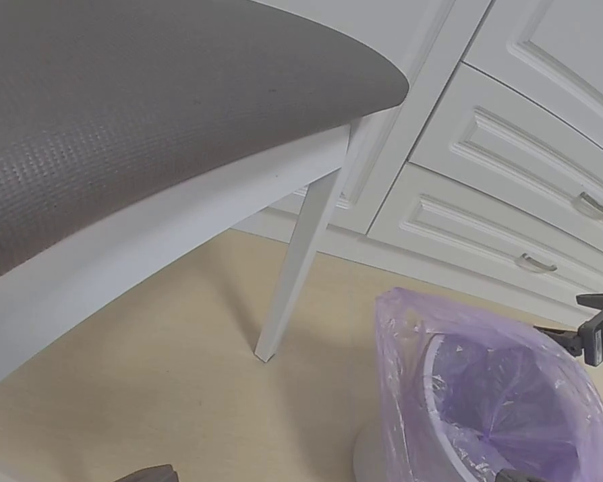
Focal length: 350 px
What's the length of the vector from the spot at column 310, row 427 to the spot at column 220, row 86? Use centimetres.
Somewhere around 47.1 centimetres.
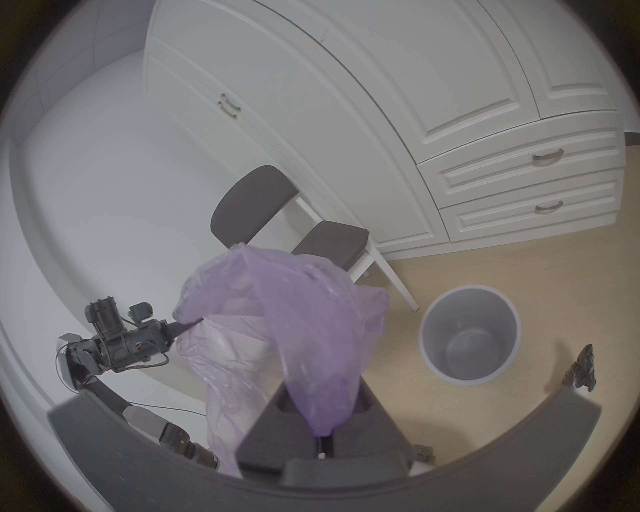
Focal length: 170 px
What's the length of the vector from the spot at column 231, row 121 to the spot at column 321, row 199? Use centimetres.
Somewhere around 52.8 centimetres.
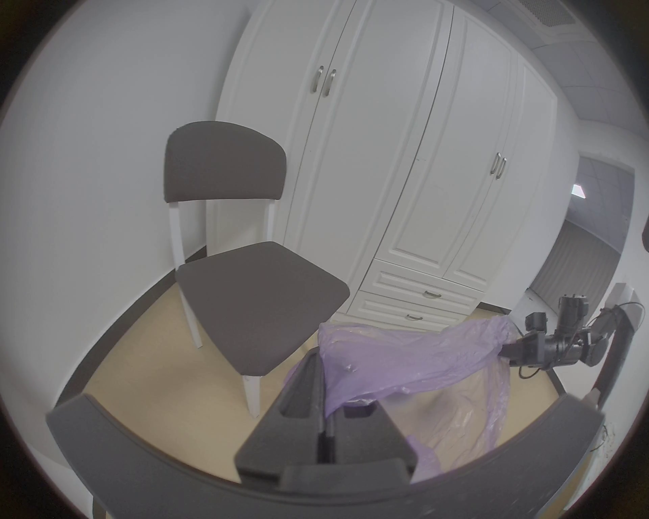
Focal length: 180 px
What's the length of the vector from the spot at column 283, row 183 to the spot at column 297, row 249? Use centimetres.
Somewhere around 29.0 centimetres.
